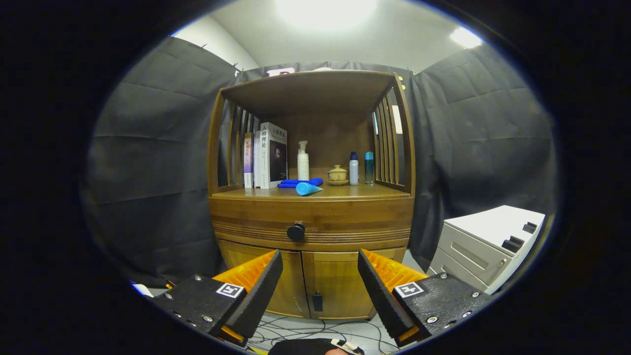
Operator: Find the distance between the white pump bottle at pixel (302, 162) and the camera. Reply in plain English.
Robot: It's about 60.2 cm away.
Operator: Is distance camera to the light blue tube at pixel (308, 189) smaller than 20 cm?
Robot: Nope.
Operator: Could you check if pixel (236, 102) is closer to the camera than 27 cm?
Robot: Nope.
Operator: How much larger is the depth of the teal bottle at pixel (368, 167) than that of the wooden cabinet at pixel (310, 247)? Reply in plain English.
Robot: Just about 24.5 cm.
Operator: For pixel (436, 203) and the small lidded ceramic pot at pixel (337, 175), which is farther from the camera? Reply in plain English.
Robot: I think pixel (436, 203).
